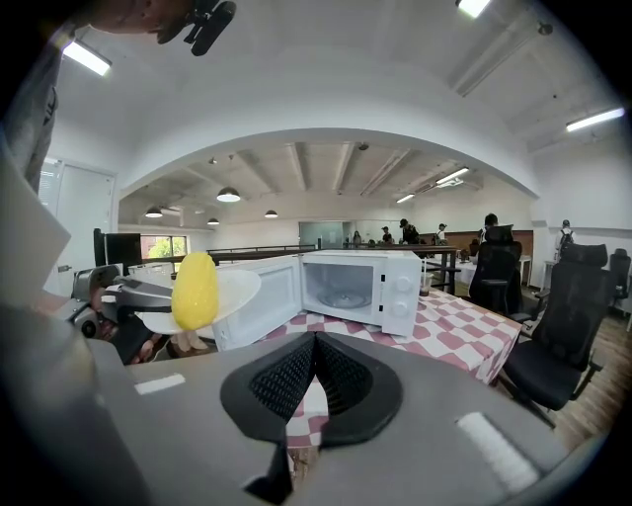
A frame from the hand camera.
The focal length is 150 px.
Say the depth of the point at [422, 130]. (Unit: meters)

About 1.19 m.

Say whether the point at [303, 208] sits closer to the lens than the point at [255, 354] does. Answer yes or no.

No.

Identify the one closer to the camera: the point at [437, 148] or the point at [276, 236].

The point at [437, 148].

Looking at this photo, what's the depth of the point at [225, 178] (meters)?

About 3.88 m.

